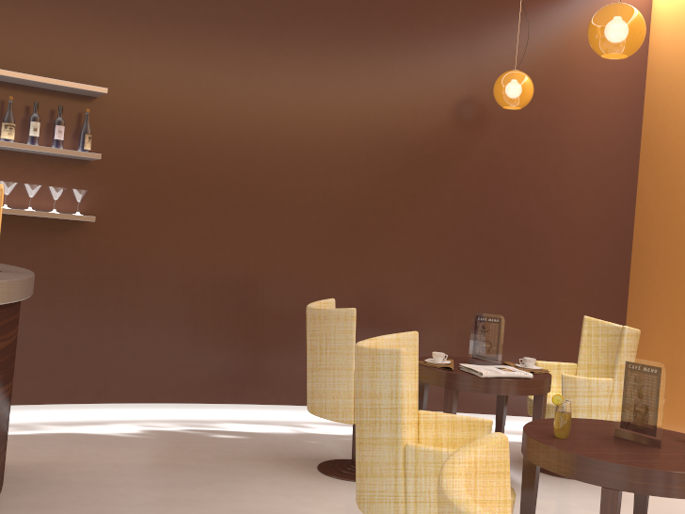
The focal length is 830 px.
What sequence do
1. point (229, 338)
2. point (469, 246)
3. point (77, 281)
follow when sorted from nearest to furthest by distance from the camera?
point (77, 281) < point (229, 338) < point (469, 246)

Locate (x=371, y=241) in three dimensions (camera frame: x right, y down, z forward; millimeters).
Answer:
(227, -124, 6593)

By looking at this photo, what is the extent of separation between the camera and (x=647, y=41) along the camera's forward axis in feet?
22.6

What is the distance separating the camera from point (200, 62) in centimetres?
612

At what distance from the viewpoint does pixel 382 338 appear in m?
3.57

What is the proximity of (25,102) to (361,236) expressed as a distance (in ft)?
8.63

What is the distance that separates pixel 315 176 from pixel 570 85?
2.27 meters

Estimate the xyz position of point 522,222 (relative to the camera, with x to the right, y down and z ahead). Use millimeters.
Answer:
(1476, -282, 6813)

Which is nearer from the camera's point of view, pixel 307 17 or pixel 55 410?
pixel 55 410

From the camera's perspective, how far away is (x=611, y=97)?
6.88 metres

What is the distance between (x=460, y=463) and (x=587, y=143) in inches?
228

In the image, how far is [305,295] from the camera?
255 inches

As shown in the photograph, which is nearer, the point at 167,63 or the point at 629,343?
the point at 629,343

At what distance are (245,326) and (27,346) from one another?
60.6 inches

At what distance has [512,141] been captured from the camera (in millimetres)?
6783

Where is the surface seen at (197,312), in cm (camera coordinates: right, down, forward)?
(-108, 41, 620)

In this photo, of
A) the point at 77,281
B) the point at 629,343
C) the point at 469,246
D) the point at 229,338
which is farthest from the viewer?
the point at 469,246

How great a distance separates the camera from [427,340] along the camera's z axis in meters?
6.71

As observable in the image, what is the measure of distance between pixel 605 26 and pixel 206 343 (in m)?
3.58

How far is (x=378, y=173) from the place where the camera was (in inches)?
259

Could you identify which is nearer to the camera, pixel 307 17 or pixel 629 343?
pixel 629 343

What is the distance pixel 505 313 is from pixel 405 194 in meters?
1.28

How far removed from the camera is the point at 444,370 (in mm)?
4984
